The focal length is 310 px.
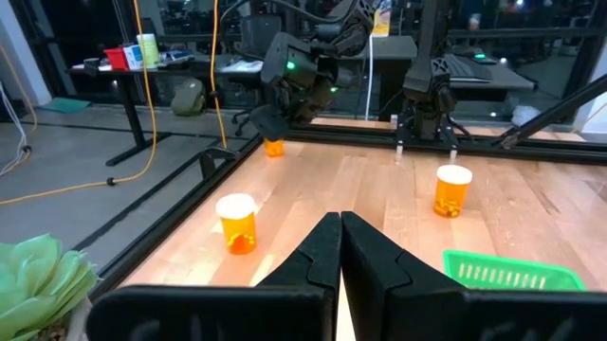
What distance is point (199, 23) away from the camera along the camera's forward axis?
3.476 meters

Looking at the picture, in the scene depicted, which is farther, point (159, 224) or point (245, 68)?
point (245, 68)

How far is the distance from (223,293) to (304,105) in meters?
0.508

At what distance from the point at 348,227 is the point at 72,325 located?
174 millimetres

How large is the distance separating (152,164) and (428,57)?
266.0 cm

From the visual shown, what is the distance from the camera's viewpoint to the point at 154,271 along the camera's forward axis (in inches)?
14.62

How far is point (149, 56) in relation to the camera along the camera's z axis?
2163 mm

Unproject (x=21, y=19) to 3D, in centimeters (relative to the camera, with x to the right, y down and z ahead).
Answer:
(-341.0, -184.6, 363.9)

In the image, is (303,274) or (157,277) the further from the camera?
(157,277)

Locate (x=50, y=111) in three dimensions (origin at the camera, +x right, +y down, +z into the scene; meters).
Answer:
(-3.608, -0.879, 4.275)

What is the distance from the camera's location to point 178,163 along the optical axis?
269.1 cm

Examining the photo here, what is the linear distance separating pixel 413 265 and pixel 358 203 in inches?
16.93

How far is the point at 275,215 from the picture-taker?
46.7 centimetres

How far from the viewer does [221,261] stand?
383mm

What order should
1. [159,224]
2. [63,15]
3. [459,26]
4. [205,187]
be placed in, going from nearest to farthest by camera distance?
[159,224] → [205,187] → [459,26] → [63,15]

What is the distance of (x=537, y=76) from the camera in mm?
3291

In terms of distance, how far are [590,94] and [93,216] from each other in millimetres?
2456

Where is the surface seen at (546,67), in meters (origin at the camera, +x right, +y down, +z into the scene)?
(2.571, -1.131, 3.234)

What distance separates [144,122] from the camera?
357.2 centimetres

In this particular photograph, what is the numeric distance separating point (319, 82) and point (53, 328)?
422 millimetres

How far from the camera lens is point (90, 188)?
2346 mm

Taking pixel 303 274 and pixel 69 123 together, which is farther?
pixel 69 123

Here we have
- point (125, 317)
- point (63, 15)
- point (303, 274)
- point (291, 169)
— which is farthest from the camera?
point (63, 15)
